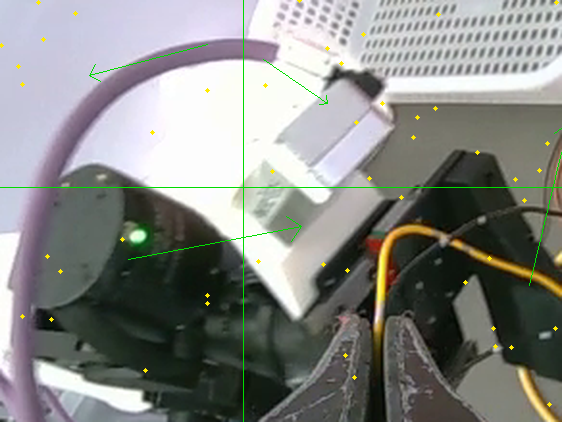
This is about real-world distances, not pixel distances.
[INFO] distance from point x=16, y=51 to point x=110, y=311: 0.53m.
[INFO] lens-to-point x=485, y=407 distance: 0.53m.
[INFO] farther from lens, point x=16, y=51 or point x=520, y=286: Point x=16, y=51.
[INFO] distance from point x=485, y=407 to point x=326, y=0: 0.43m.
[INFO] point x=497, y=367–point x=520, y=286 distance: 0.27m.
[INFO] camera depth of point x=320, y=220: 0.26m.
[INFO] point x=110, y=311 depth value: 0.28m.
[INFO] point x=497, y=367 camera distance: 0.54m.
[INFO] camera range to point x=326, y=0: 0.75m.
